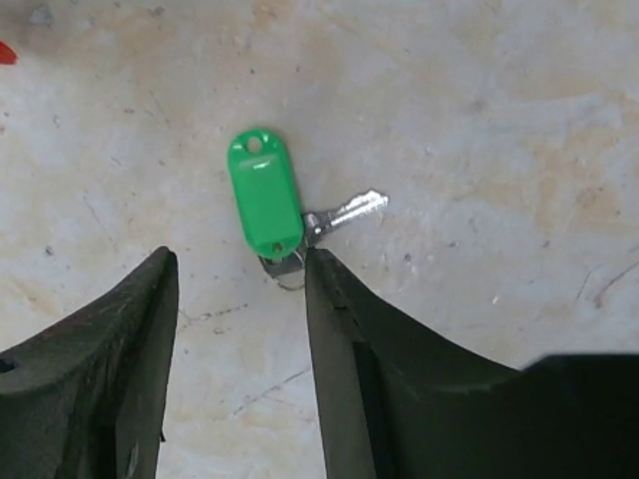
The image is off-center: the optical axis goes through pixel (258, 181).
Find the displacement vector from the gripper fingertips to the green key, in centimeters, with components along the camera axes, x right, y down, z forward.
(0.3, -2.9, 5.7)
